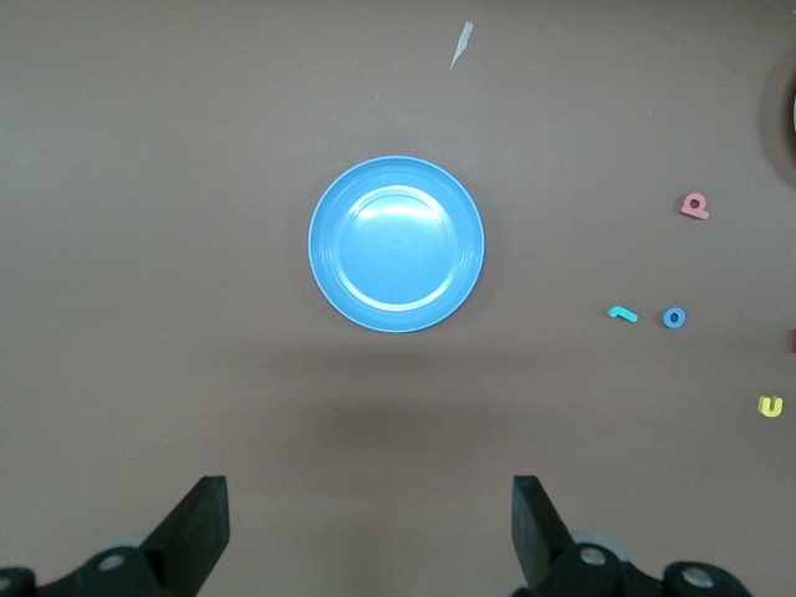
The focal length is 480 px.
<question>In the gripper frame, where vertically is the blue plate at pixel (396, 244) compared with the gripper's line of pointing? Write numbers in words.</question>
<answer>up: ninety-six millimetres</answer>
<question>Which way, and how far, should the hand shift sideways to be centered on the blue plate at pixel (396, 244)? Write numbers in words.</question>
<answer>right: three millimetres</answer>
<question>Still short of the blue plate at pixel (396, 244) after the jaws advance 200 millimetres straight ahead?</question>
<answer>yep</answer>
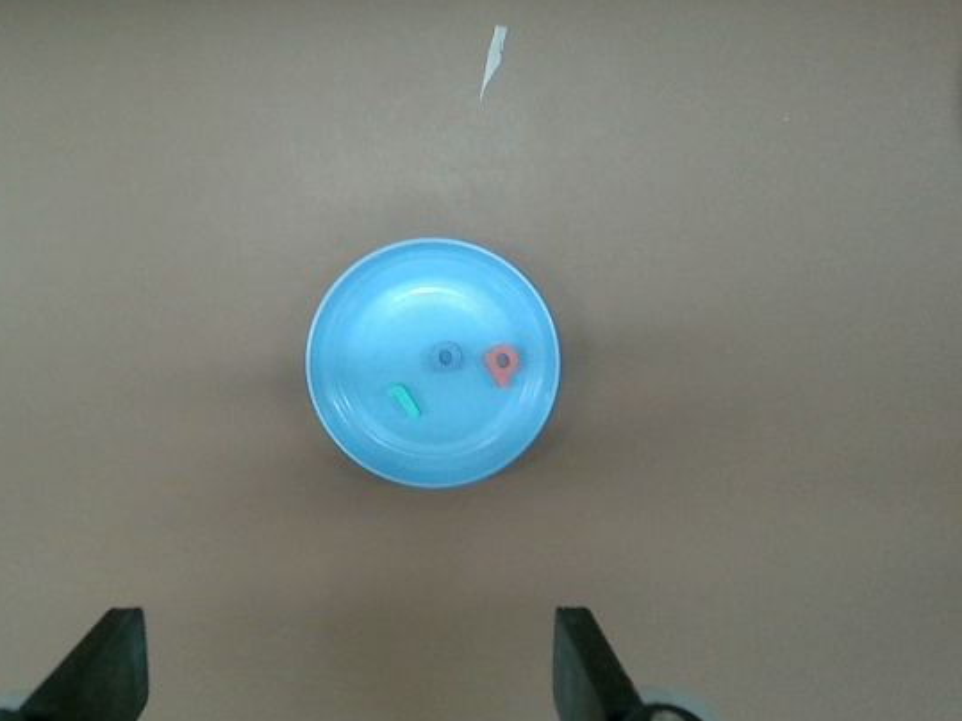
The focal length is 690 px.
<question>In the gripper frame, where vertically is the blue plate at pixel (354, 327) compared with the gripper's line of pointing? Write numbers in words.</question>
<answer>up: fifty-five millimetres</answer>
<question>Still short of the blue plate at pixel (354, 327) after the jaws advance 290 millimetres straight ahead?</question>
<answer>yep</answer>
